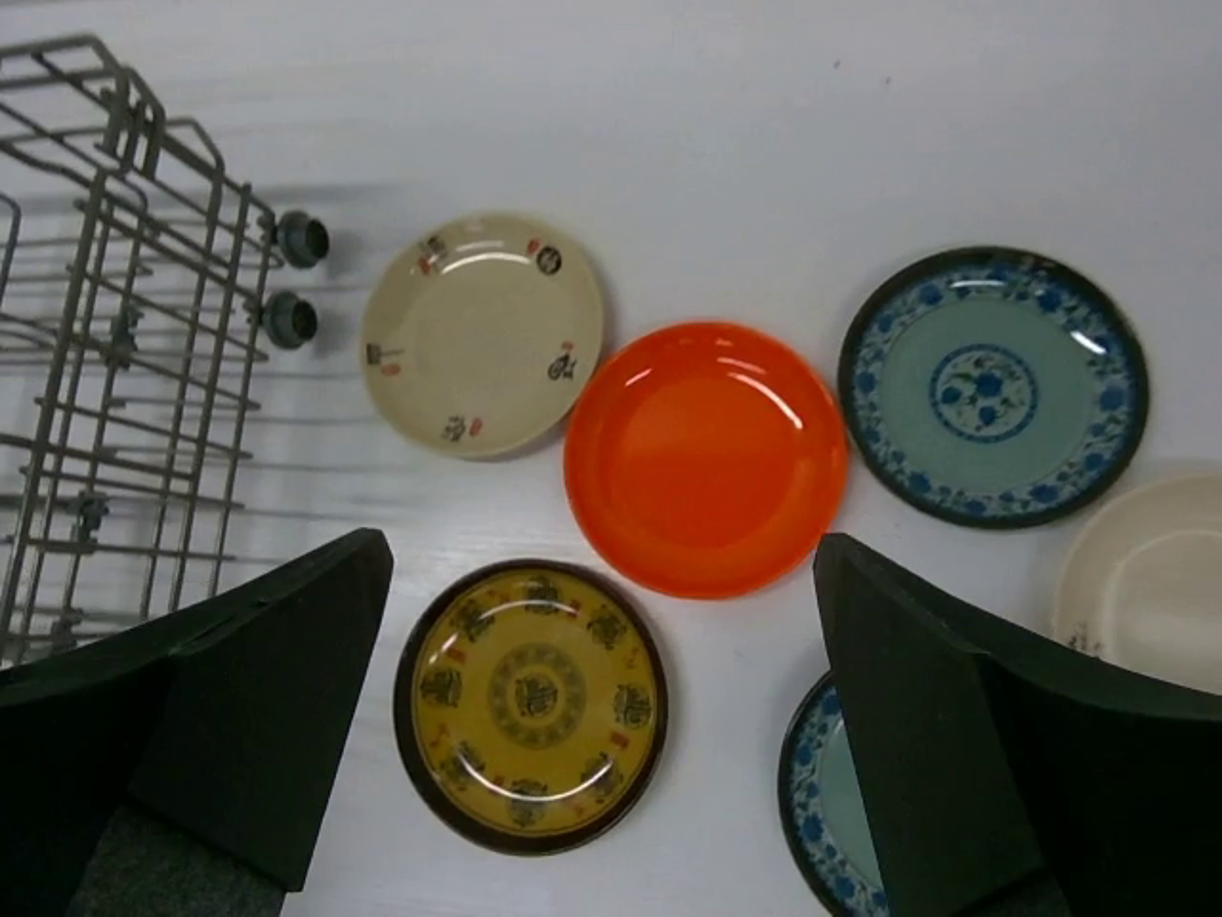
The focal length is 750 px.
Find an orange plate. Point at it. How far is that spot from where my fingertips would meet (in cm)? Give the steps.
Where the fingertips would meet: pixel (598, 549), depth ≈ 14.9 cm
Orange plate: pixel (705, 455), depth ≈ 41.5 cm
Forward = object depth - fingertip depth = 41.5 - 14.9 = 26.6 cm
Right of the fingertips ≈ 4.9 cm
Down from the fingertips ≈ -1.8 cm
Straight-line distance = sqrt(forward^2 + right^2 + down^2) = sqrt(26.6^2 + 4.9^2 + (-1.8)^2) = 27.1 cm
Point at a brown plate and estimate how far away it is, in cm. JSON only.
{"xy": [533, 700], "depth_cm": 40.7}
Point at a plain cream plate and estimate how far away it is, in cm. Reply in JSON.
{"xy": [1146, 574], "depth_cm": 36.4}
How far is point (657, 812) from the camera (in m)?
0.387
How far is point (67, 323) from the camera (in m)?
0.313
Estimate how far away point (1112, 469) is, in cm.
37.0
